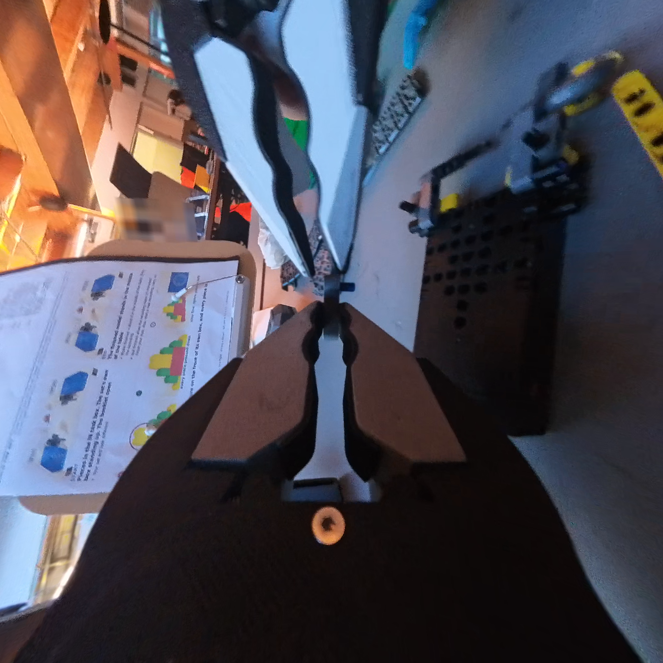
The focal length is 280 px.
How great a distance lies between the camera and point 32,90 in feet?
12.08

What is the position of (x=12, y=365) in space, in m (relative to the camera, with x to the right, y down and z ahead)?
(-0.398, 0.042, 0.347)

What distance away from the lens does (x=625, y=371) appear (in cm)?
9.9

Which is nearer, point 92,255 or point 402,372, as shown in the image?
point 402,372

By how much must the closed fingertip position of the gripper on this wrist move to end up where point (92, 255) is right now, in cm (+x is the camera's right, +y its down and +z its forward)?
(-33.5, -9.2, 23.7)

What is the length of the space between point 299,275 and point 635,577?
36.2 cm

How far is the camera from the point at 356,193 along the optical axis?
0.384ft

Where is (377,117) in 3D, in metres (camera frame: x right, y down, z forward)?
(0.044, -0.206, 0.268)

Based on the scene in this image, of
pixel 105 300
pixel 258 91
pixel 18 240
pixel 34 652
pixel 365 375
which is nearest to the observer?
pixel 34 652

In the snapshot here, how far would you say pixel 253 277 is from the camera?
392 mm

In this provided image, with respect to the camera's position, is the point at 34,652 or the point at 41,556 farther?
the point at 41,556

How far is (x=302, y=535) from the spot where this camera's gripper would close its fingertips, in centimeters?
11.5

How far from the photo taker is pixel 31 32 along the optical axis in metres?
3.19

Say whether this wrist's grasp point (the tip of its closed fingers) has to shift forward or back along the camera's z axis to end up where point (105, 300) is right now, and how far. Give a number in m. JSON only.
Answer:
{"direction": "forward", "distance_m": 0.213}

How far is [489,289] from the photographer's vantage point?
0.398ft

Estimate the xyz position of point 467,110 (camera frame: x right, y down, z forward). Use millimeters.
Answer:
(86, -140, 177)

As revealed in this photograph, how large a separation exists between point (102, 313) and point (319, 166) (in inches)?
15.13

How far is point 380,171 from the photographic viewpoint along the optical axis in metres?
0.25

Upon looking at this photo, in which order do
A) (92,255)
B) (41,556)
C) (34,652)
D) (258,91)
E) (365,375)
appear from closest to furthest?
(34,652)
(365,375)
(258,91)
(92,255)
(41,556)

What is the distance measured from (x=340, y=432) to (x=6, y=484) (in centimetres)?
36.2

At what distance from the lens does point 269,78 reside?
11.4 cm

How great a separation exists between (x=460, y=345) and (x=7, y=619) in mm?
509

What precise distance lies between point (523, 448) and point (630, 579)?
0.05m

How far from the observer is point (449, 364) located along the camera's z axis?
133mm

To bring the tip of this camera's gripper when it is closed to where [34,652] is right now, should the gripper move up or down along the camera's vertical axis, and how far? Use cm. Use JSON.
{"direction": "down", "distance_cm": 6.1}

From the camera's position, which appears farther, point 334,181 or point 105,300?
point 105,300

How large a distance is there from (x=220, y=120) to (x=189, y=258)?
316 millimetres
